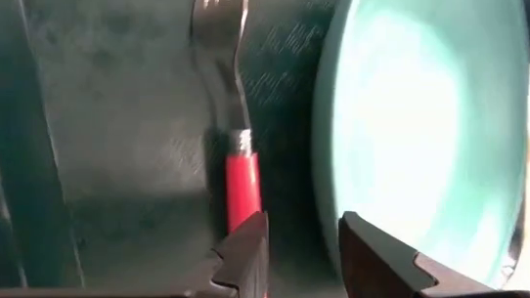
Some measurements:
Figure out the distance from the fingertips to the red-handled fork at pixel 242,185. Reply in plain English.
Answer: Distance from the claw tips to the red-handled fork at pixel 242,185 is estimated at 1.4 inches.
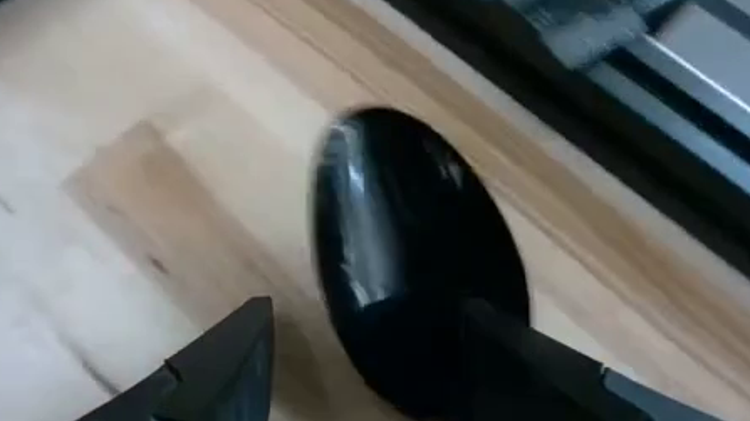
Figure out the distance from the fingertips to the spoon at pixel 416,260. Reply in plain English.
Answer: Distance from the claw tips to the spoon at pixel 416,260 is estimated at 0.7 inches.
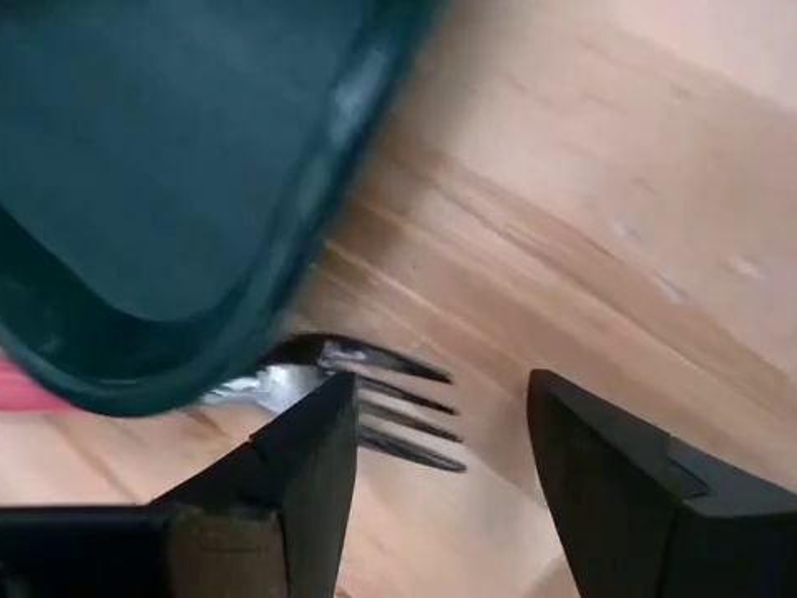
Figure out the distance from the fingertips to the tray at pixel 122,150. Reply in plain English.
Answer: Distance from the claw tips to the tray at pixel 122,150 is estimated at 4.5 inches.
